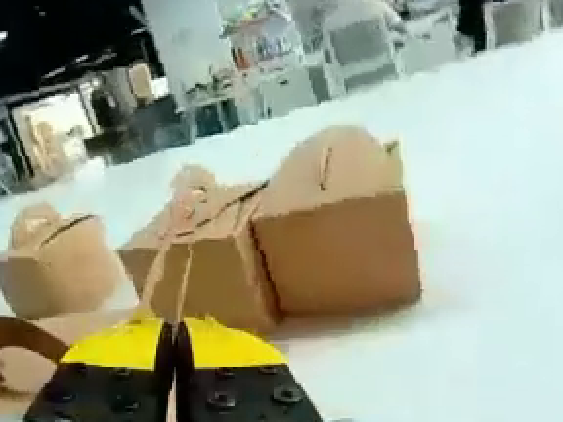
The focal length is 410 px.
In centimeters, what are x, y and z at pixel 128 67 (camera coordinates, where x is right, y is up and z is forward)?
(-186.8, 176.5, 456.3)

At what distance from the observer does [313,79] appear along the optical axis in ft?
10.48

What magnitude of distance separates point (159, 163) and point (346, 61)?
2006mm

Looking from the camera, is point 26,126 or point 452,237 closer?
point 452,237

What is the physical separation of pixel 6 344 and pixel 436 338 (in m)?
0.22

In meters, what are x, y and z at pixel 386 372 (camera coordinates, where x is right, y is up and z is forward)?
(0.061, -0.090, 0.211)

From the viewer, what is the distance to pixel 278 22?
144.08 inches

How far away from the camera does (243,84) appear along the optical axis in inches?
133.16

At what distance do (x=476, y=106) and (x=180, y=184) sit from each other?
19.39 inches

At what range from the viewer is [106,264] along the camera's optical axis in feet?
1.30

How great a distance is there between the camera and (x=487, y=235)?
0.940 feet

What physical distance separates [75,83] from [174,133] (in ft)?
4.62

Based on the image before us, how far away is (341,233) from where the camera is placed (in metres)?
0.24

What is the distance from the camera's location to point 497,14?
169.6 centimetres

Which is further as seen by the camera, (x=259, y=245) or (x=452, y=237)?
(x=452, y=237)

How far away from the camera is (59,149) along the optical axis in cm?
429.4

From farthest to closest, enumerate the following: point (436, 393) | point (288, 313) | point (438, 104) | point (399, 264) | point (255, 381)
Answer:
point (438, 104), point (288, 313), point (399, 264), point (436, 393), point (255, 381)

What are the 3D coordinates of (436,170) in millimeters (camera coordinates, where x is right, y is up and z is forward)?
(171, 35, 424)

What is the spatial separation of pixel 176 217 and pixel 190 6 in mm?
4928

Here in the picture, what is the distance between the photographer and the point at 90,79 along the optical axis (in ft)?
14.47

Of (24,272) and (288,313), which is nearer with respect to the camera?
(288,313)

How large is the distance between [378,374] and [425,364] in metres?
0.03

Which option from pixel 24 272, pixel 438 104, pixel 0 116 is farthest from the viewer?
pixel 0 116
